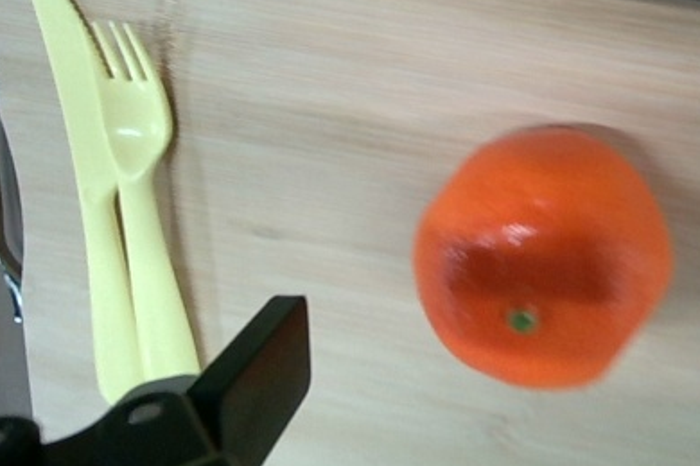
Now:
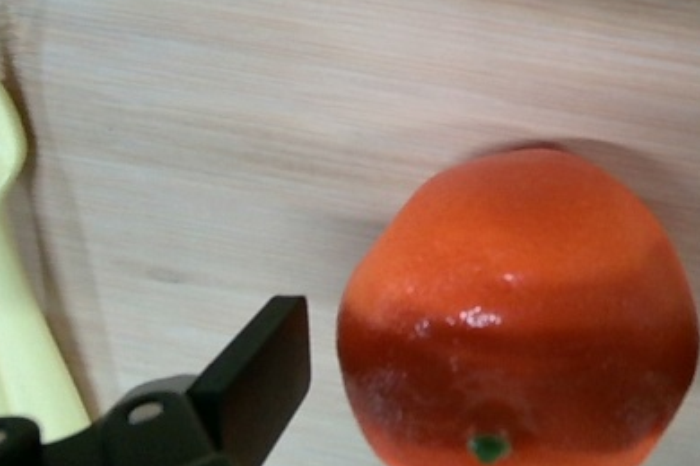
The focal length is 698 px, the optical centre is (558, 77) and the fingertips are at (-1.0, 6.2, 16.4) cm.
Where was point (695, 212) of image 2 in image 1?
[671, 179]
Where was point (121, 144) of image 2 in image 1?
[243, 128]
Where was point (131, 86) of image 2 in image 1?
[255, 84]
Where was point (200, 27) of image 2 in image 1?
[310, 40]
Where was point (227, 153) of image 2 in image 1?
[323, 135]
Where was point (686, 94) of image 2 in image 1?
[664, 90]
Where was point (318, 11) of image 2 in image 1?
[398, 29]
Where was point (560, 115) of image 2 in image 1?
[572, 105]
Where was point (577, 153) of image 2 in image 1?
[583, 134]
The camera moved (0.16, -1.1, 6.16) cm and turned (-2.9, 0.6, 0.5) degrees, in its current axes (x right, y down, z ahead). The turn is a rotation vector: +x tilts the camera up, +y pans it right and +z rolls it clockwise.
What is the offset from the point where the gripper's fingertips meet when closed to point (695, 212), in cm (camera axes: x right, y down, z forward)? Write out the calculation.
Match in image 1: (671, 179)
Lens distortion: small
Corrected for the turn = (671, 179) rotated by (2.9, -0.6, -0.5) degrees = (664, 142)
Parallax in y = 142 - 212 = -70 px
Pixels from centre = 142 - 77 = 65 px
Depth = (focal length * move down - pixels from centre * move ahead) / parallax = (698 * (-1.1) - 65 * 6.16) / (-70) = (-767.8 - 400.4) / (-70) = -1168.2 / (-70) = 16.7 cm
Right of the camera = (x - centre x) * depth / focal length = (695 - 558) * 16.7 / 698 = 3.3 cm
Down from the camera = (y - centre y) * depth / focal length = (212 - 77) * 16.7 / 698 = 3.2 cm
Offset = (right, down, depth) - fingertips = (3.3, 3.2, 16.7) - (-1.0, 6.2, 16.4) = (4.3, -3.0, 0.3) cm
Would the fingertips close on that exact spot? no
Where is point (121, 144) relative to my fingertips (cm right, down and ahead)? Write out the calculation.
Match in image 1: (243, 128)
Lens distortion: small
Corrected for the turn = (243, 128) rotated by (2.9, -0.6, -0.5) degrees = (235, 96)
Parallax in x = 235 - 121 = 114 px
Pixels from centre = 235 - 558 = -323 px
Depth = (focal length * move right - pixels from centre * move ahead) / parallax = (698 * 0.16 - (-323) * 6.16) / 114 = (111.68 - (-1989.68)) / 114 = 2101.36 / 114 = 18.4 cm
Right of the camera: about -11.7 cm
Down from the camera: about 1.8 cm
Offset = (right, down, depth) - fingertips = (-11.7, 1.8, 18.4) - (-1.0, 6.2, 16.4) = (-10.7, -4.4, 2.0) cm
Would the fingertips close on that exact spot? no
